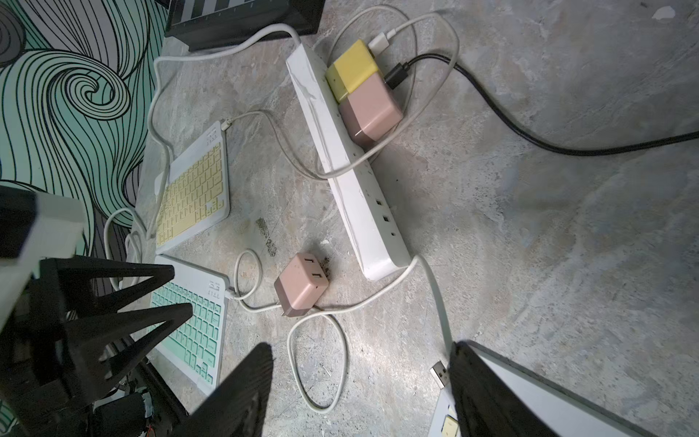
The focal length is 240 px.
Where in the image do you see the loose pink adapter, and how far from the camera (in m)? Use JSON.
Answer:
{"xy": [300, 283], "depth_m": 0.231}

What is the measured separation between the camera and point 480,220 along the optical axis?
0.18 metres

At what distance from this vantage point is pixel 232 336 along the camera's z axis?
0.32 metres

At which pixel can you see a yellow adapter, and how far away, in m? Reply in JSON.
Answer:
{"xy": [351, 70], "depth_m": 0.222}

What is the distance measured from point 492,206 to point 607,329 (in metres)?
0.09

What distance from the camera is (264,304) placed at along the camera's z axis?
0.962 ft

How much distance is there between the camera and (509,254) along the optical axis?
166 millimetres

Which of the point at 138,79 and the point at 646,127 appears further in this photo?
the point at 138,79

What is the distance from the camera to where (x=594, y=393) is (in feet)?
0.46

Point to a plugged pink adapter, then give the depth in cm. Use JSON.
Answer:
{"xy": [372, 109], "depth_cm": 20.6}

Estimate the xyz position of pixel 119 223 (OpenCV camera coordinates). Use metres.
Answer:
(-0.569, 0.017, 0.590)

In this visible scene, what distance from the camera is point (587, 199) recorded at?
148mm

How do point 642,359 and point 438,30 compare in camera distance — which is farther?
point 438,30

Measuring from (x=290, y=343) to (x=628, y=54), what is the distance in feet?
1.11

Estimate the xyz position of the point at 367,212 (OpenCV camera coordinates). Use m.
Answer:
(0.008, -0.002, 0.180)

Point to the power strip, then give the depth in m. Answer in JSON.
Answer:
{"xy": [366, 216], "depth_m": 0.180}

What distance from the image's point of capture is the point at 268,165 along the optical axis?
1.032 feet

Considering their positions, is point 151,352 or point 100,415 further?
point 151,352

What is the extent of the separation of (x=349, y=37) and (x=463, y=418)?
0.996ft

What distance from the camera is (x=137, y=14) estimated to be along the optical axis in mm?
565

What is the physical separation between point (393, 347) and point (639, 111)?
0.702ft
